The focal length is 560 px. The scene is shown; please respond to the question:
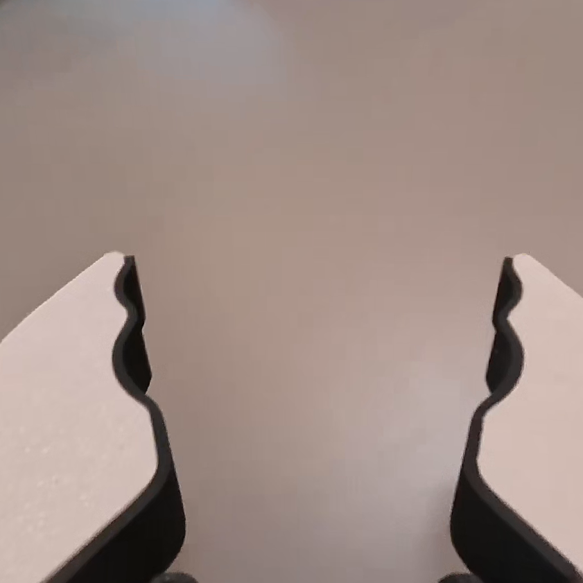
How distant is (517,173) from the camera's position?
0.278 meters

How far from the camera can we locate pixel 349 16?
37.5 centimetres

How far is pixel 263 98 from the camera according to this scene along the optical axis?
34.0cm

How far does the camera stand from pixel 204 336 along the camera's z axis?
0.825 ft

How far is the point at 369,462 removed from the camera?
0.692 ft
